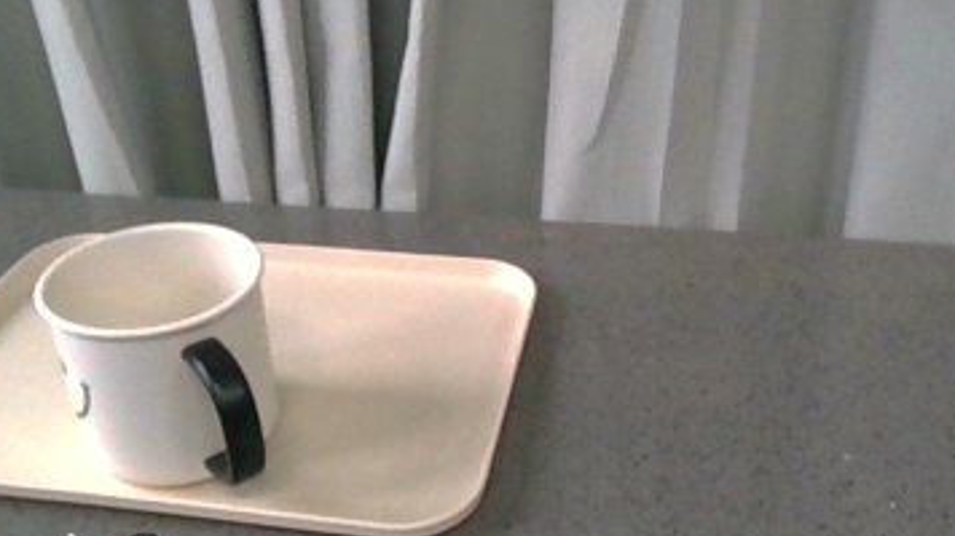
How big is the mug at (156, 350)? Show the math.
True span ≈ 12.2 cm
Opposite edges: (144, 225), (170, 483)
Span in the image = √((170 - 144)² + (483 - 225)²) = 259 px
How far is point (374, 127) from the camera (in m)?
0.690
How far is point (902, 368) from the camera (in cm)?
55.8
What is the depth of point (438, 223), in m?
0.704
